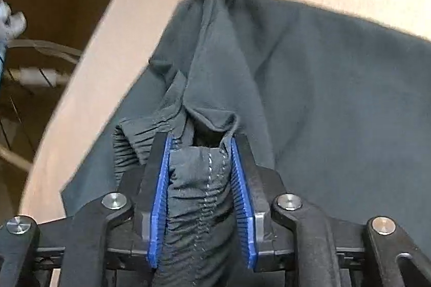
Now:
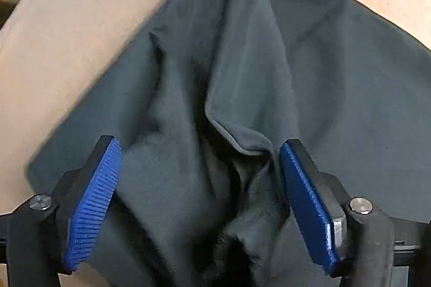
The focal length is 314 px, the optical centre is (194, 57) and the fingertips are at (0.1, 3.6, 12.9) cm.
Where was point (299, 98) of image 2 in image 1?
[274, 108]
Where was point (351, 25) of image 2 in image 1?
[311, 29]
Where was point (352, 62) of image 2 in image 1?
[318, 63]
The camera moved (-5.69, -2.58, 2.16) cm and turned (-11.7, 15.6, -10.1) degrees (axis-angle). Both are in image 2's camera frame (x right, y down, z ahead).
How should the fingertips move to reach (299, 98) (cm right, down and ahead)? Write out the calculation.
Match in image 1: (274, 108)
Lens distortion: small
With the camera's turn undone = (274, 108) rotated by (11.7, -15.6, 10.1) degrees = (182, 48)
Shift in x = 182 - 299 = -117 px
Pixels from centre = 182 - 194 = -12 px
Depth = (focal length · move right - pixels from centre · move ahead) / shift = (314 · (-5.69) - (-12) · 2.16) / (-117) = (-1786.66 - (-25.92)) / (-117) = -1760.74 / (-117) = 15.0 cm
Right of the camera ≈ 5.2 cm
Down from the camera ≈ 2.1 cm
Offset = (right, down, depth) - fingertips = (5.2, 2.1, 15.0) - (0.1, 3.6, 12.9) = (5.1, -1.5, 2.1) cm
Is that point where the fingertips would close? no
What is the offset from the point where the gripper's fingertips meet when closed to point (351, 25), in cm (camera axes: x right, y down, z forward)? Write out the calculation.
Match in image 1: (311, 29)
Lens distortion: large, but it has little effect on this depth
With the camera's turn undone = (311, 29) rotated by (11.7, -15.6, 10.1) degrees = (231, -21)
Shift in x = 231 - 351 = -120 px
Pixels from centre = 231 - 194 = 37 px
Depth = (focal length · move right - pixels from centre · move ahead) / shift = (314 · (-5.69) - 37 · 2.16) / (-120) = (-1786.66 - 79.92) / (-120) = -1866.58 / (-120) = 15.6 cm
Right of the camera ≈ 8.6 cm
Down from the camera ≈ -1.8 cm
Offset = (right, down, depth) - fingertips = (8.6, -1.8, 15.6) - (0.1, 3.6, 12.9) = (8.5, -5.4, 2.7) cm
Is that point where the fingertips would close? no
